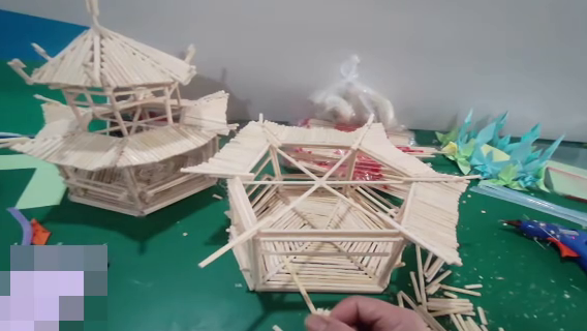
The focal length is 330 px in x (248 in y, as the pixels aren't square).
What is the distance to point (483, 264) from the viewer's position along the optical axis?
0.395 m

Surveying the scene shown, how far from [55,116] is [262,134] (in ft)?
0.859

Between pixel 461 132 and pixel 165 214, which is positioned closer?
pixel 165 214

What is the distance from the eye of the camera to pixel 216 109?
475mm

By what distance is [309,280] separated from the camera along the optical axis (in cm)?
36.0

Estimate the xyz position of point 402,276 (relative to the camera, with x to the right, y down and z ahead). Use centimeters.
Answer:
(12.6, 17.1, 37.4)

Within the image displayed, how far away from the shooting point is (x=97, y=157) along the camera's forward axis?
36.5 centimetres

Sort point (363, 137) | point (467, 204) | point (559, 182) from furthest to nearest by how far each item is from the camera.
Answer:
1. point (559, 182)
2. point (467, 204)
3. point (363, 137)

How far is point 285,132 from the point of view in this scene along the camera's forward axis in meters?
0.431

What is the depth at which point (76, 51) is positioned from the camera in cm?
33.1

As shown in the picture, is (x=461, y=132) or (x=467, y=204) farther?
(x=461, y=132)

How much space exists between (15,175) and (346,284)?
0.471 metres

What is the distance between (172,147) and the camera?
38.9cm

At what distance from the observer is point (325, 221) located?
0.435m

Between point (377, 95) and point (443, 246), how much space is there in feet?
1.334

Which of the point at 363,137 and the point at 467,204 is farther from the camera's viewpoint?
the point at 467,204

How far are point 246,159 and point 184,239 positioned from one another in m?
0.147

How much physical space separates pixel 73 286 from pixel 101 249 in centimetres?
4.7

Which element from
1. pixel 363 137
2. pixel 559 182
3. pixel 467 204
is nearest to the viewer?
pixel 363 137

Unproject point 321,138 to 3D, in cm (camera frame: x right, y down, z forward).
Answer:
(3.8, -4.7, 42.9)

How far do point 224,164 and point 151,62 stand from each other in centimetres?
16.0

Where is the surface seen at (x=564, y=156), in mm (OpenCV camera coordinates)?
(621, -27, 678)

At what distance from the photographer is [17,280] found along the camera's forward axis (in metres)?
0.319
